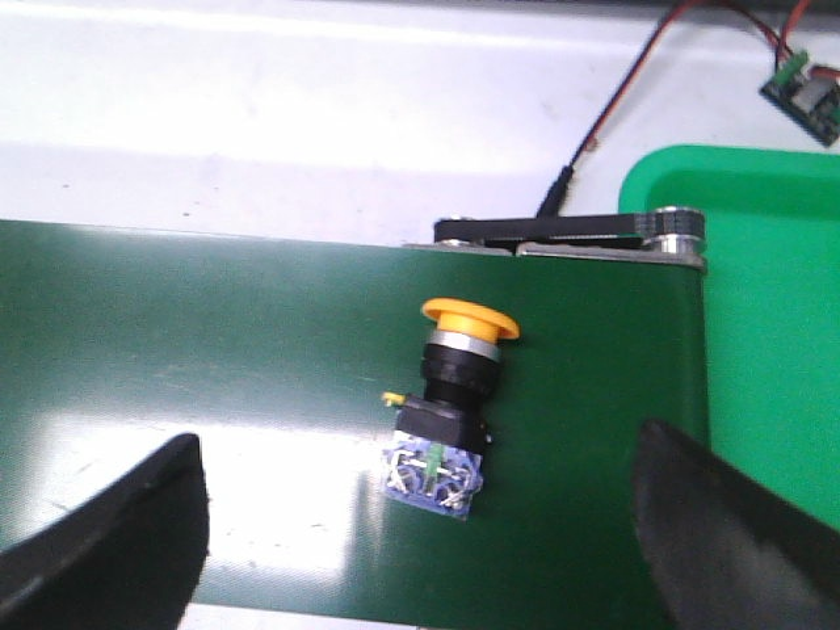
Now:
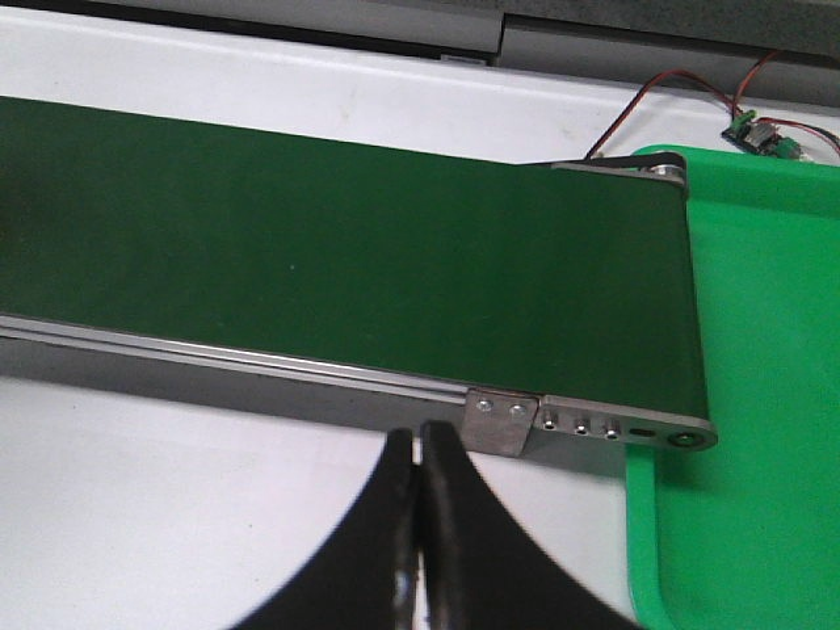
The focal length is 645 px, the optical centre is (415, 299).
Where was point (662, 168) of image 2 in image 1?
[672, 239]
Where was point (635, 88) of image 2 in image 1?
[652, 18]
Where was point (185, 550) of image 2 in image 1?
out of view
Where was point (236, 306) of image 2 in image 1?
hidden
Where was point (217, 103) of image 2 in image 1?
[74, 104]
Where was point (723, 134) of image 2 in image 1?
[763, 91]
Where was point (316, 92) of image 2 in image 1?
[206, 71]
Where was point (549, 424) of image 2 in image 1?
out of view
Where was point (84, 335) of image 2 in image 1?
out of view
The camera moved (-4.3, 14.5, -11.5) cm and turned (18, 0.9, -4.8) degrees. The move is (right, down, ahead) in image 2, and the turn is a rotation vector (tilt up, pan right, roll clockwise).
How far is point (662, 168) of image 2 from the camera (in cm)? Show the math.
Same point in image 1: (672, 239)
Lens distortion: small
Without the rotation = (672, 239) rotated by (-18, -0.9, 4.8) degrees = (662, 466)
Disparity in y = 466 - 168 = 298 px
Pixels from centre = 466 - 299 = 167 px
Depth = (focal length * move down - pixels from centre * move ahead) / disparity = (645 * 14.5 - 167 * (-11.5)) / 298 = (9352.5 - (-1920.5)) / 298 = 11273 / 298 = 37.8 cm
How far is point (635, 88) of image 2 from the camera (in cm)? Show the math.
Same point in image 1: (652, 18)
Lens distortion: small
Without the rotation = (652, 18) rotated by (-18, -0.9, 4.8) degrees = (636, 255)
Disparity in y = 255 - 88 = 167 px
Pixels from centre = 255 - 299 = -44 px
Depth = (focal length * move down - pixels from centre * move ahead) / disparity = (645 * 14.5 - (-44) * (-11.5)) / 167 = (9352.5 - 506) / 167 = 8846.5 / 167 = 53.0 cm
